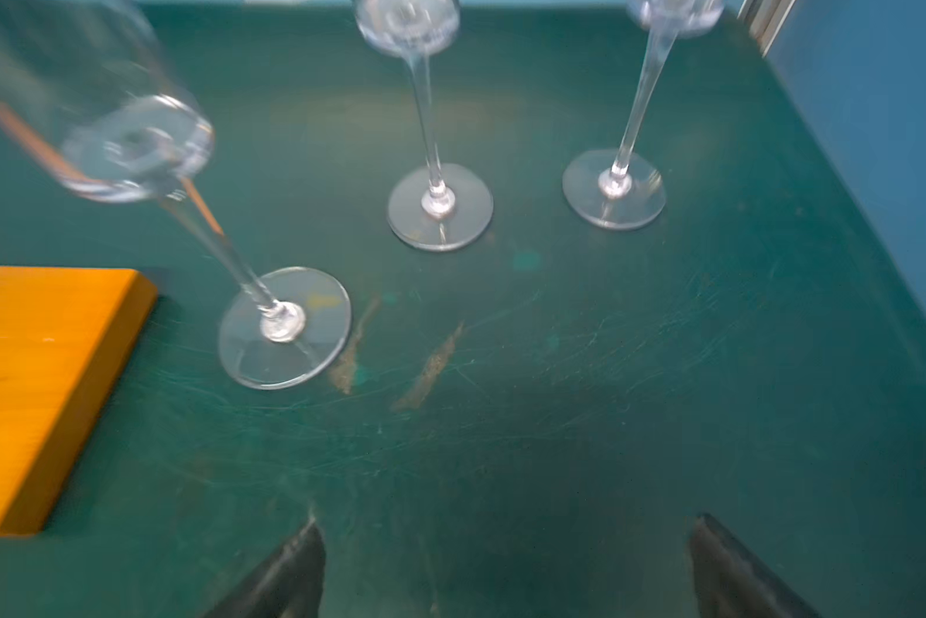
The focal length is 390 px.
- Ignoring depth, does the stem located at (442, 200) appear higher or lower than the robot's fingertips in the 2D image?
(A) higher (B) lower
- A
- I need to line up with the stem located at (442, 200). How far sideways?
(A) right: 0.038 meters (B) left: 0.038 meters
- B
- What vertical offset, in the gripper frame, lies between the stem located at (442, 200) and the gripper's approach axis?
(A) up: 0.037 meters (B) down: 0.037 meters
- A
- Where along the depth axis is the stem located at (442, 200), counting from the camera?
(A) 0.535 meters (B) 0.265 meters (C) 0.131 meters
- B
